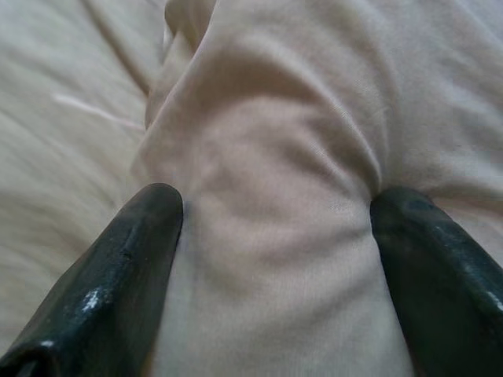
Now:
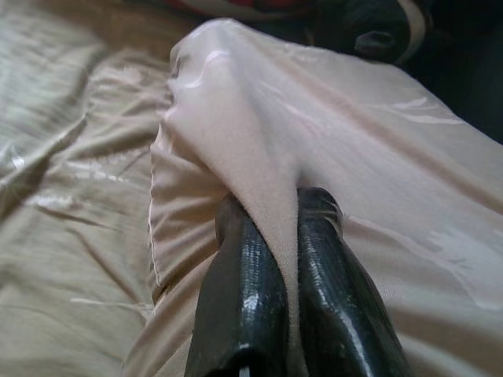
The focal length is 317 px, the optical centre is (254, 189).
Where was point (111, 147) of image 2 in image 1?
out of view
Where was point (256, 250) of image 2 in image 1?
moved
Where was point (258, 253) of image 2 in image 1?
moved
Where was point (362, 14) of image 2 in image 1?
out of view
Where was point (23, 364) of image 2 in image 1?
out of view
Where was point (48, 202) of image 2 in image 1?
out of view
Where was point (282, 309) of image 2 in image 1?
on the gripper
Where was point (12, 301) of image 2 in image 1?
out of view
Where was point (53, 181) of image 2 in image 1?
out of view
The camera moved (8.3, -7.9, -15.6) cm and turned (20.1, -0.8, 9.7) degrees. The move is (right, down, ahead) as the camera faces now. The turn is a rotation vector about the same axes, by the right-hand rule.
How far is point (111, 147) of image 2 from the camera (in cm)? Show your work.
In image 1: out of view, so can't triangulate
Depth by eye ≈ 39.0 cm
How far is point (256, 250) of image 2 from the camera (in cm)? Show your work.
In image 1: it moved, so can't triangulate
Depth by eye ≈ 6.3 cm
